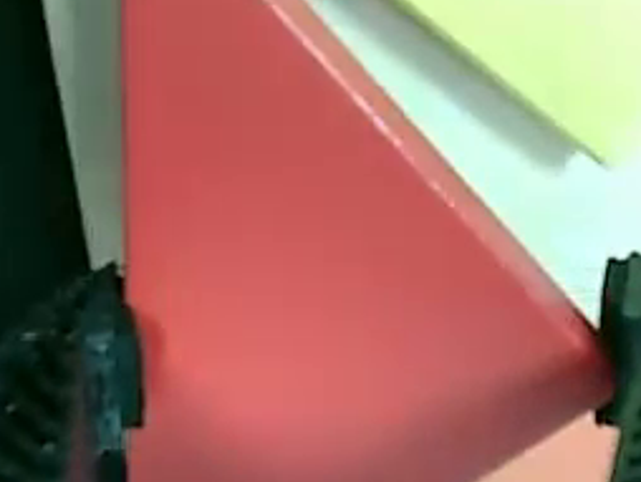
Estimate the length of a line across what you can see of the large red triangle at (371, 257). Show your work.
True size ≈ 4.3 cm
Edge pixels: (127, 261), (528, 255)
Size in pixels = √((528 - 127)² + (261 - 255)²) = 401 px
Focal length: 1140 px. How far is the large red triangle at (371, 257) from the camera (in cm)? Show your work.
Distance = focal length × true size / size in pixels = 1140 × 4.3 / 401 = 12.2 cm
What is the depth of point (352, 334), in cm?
12.4
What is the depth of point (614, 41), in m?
0.13
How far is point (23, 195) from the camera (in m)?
0.13
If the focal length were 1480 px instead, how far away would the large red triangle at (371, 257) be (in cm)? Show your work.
Distance = focal length × true size / size in pixels = 1480 × 4.3 / 401 = 15.9 cm
